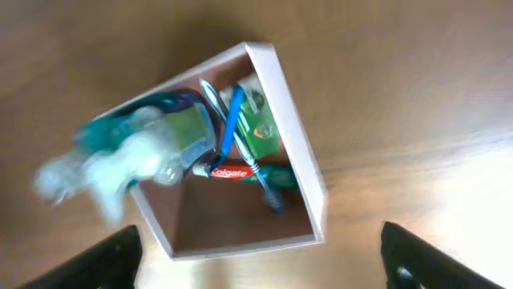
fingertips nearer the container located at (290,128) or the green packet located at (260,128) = The container
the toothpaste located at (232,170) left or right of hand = Left
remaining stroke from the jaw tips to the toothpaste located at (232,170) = 21.4 centimetres
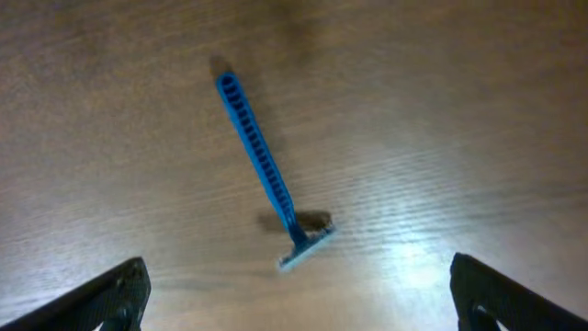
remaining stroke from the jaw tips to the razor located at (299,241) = 7.6 centimetres
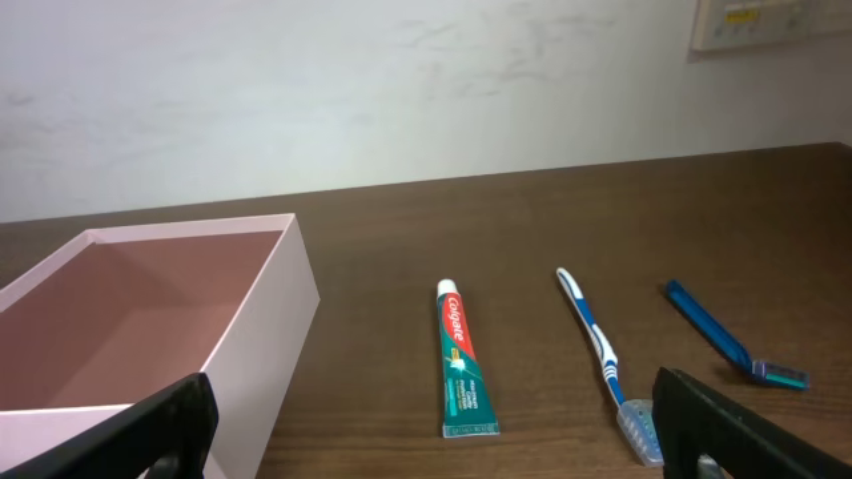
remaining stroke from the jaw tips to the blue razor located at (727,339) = 17.5 centimetres
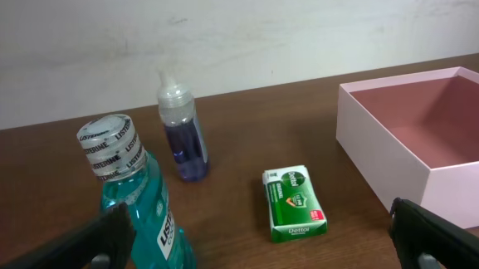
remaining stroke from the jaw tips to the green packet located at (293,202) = 14.7 centimetres
